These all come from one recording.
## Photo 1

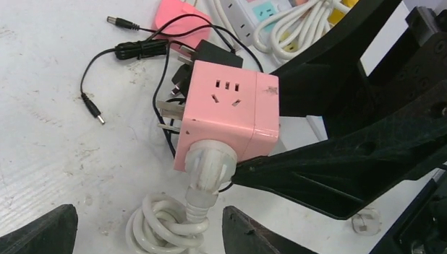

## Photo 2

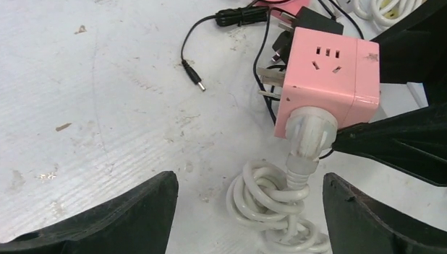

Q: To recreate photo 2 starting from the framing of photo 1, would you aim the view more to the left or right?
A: left
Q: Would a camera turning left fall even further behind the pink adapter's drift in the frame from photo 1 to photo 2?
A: yes
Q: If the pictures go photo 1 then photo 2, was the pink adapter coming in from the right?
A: no
